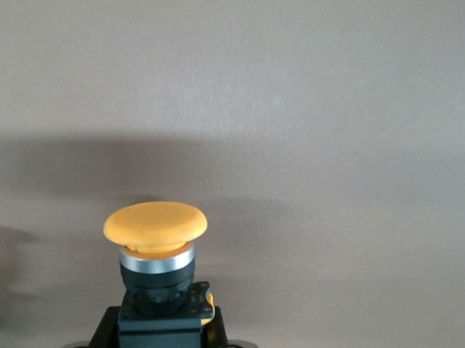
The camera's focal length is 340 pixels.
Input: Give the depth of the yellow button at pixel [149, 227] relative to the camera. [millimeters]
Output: 128 mm.
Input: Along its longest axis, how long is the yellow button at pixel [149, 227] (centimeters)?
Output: 3.9 cm.
